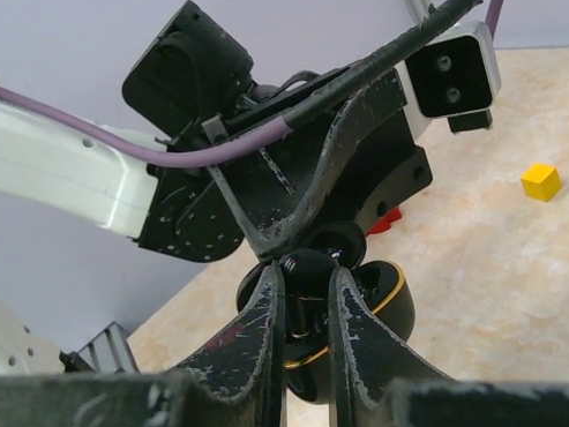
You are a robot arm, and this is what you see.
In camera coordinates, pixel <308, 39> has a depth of 80cm.
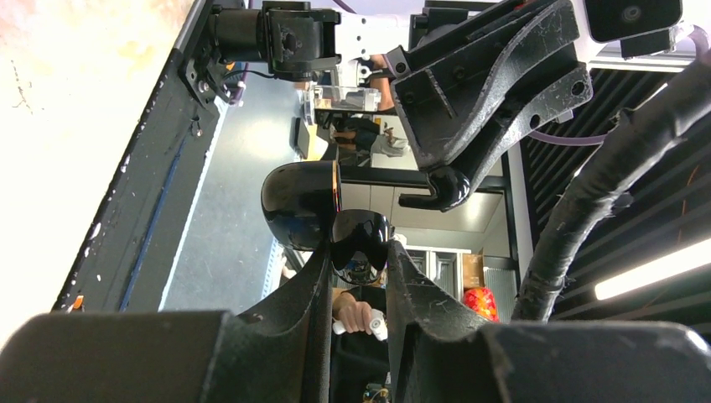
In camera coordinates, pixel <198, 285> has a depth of 46cm.
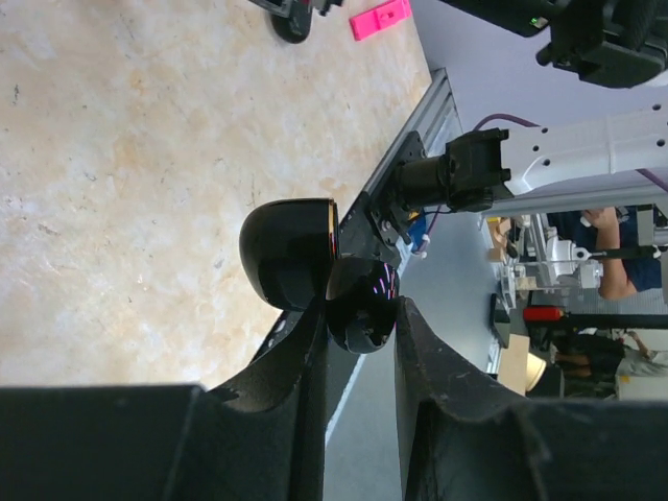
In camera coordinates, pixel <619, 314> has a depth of 393cm.
